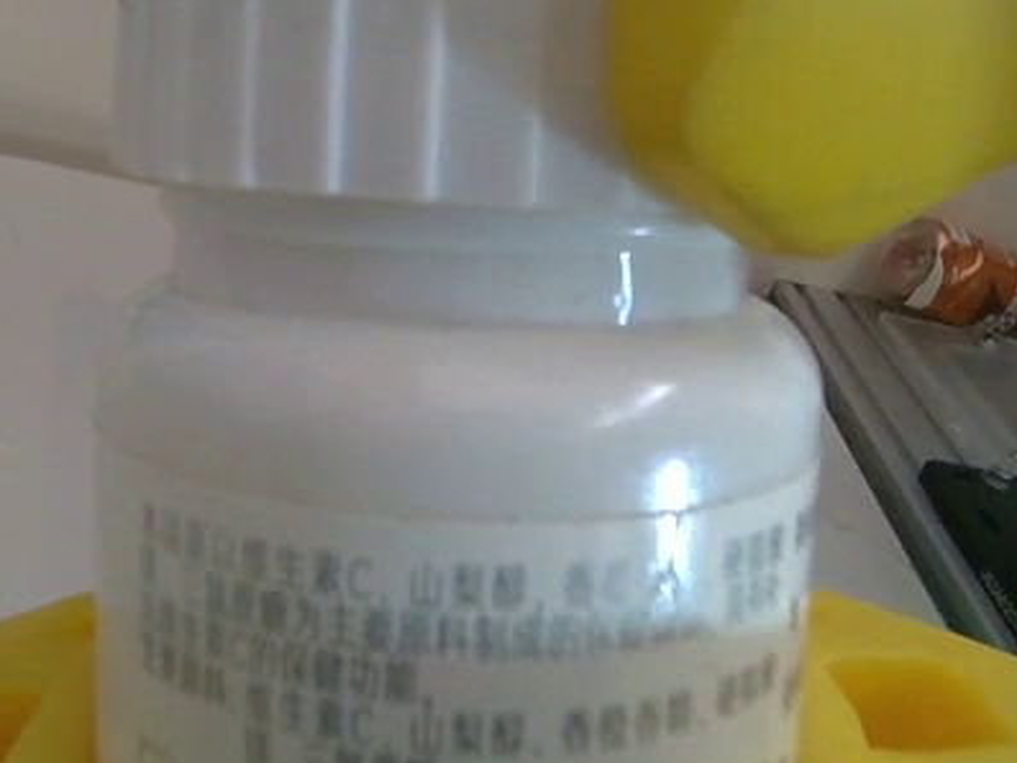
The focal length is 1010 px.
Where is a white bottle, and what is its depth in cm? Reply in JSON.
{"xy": [457, 423], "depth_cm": 4.7}
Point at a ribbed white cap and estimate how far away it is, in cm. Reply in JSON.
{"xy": [362, 19], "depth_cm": 4.7}
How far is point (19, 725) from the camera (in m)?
0.068
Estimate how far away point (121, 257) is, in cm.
53.3
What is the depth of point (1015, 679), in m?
0.066
